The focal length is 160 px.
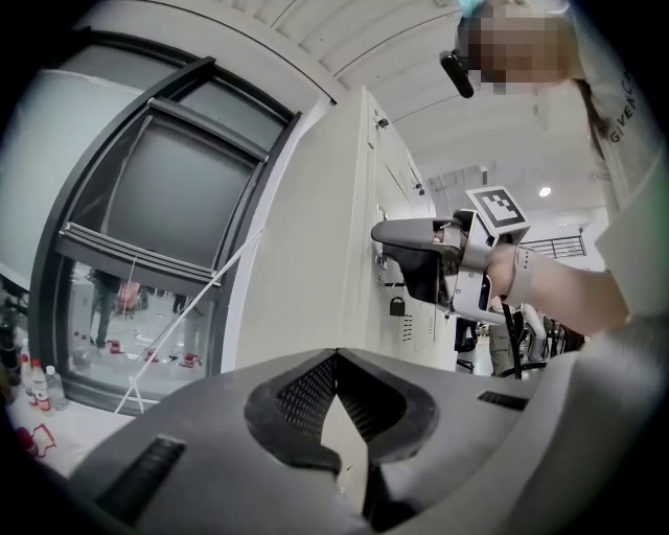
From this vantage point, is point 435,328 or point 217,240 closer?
point 435,328

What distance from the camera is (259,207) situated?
74.9 cm

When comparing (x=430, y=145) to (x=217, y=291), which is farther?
(x=430, y=145)

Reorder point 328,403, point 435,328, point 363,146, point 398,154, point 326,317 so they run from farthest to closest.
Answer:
point 435,328, point 398,154, point 363,146, point 326,317, point 328,403

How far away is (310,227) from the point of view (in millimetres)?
297

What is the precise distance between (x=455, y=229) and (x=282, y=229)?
37.7 cm

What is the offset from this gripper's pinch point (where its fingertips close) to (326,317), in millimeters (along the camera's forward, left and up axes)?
(92, 19, -12)

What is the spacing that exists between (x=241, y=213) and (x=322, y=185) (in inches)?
26.01

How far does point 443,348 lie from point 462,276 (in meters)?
0.874

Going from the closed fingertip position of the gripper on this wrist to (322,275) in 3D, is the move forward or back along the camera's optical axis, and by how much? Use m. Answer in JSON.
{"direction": "forward", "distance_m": 0.122}

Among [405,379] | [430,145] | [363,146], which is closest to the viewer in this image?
[405,379]

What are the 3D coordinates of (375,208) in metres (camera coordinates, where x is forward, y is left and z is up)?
(0.276, -0.075, 0.109)

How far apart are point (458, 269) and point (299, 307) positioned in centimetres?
22.8

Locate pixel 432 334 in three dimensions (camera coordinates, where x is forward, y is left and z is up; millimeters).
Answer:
(543, -387, -270)

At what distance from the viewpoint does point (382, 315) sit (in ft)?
0.823

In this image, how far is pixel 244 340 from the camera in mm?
400

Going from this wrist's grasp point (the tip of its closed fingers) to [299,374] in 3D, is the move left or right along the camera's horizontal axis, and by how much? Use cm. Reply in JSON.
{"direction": "left", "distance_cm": 2.6}

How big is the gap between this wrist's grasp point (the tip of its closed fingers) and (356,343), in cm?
10.2

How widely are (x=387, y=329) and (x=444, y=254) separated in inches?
6.51

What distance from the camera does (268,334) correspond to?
0.304m

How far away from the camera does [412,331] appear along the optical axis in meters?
0.356

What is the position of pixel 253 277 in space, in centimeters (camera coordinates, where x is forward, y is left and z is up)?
(46.7, 25.8, -3.2)

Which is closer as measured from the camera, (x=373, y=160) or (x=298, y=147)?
(x=373, y=160)

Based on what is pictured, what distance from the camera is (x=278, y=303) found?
0.305 metres

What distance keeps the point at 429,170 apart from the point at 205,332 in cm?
243.7

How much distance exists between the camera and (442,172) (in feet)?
4.837

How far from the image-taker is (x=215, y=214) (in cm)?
72.3
